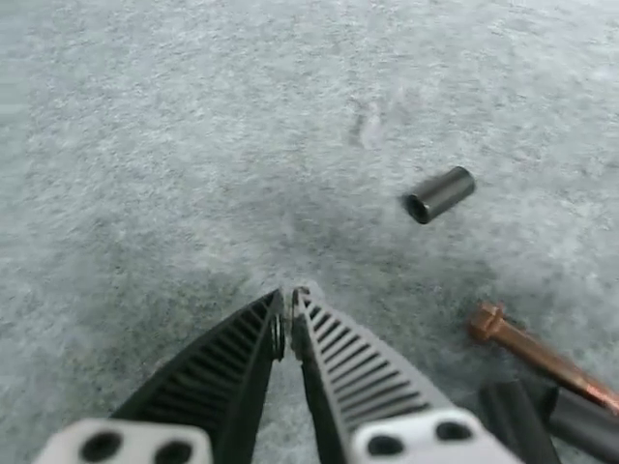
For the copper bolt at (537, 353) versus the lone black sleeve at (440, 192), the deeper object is the lone black sleeve.
